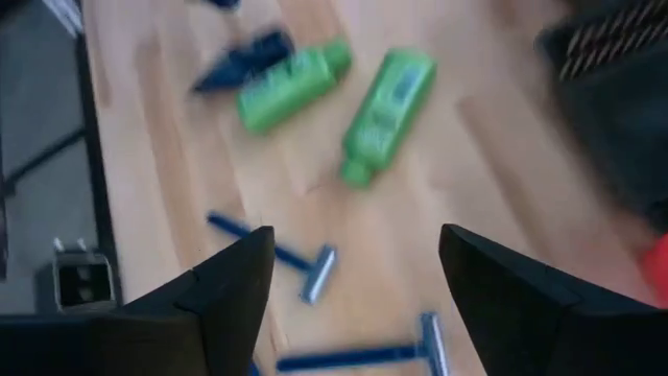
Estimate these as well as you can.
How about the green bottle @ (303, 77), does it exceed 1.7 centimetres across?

Yes

